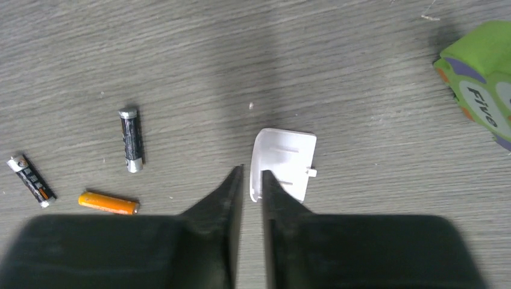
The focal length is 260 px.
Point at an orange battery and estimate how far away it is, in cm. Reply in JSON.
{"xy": [91, 200], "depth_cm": 18.9}
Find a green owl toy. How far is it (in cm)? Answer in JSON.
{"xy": [472, 65], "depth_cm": 9.4}
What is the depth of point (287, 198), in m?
0.099
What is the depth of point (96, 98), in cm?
16.3
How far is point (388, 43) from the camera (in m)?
0.127
